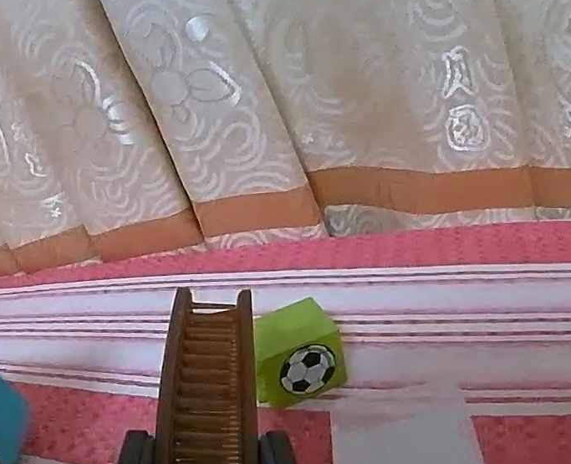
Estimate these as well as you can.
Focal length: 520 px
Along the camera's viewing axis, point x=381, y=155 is 34.8 centimeters out.
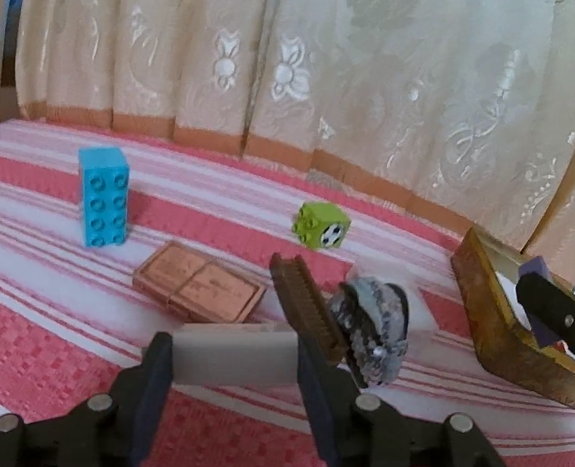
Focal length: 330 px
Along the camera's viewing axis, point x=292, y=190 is 39.2 centimeters out.
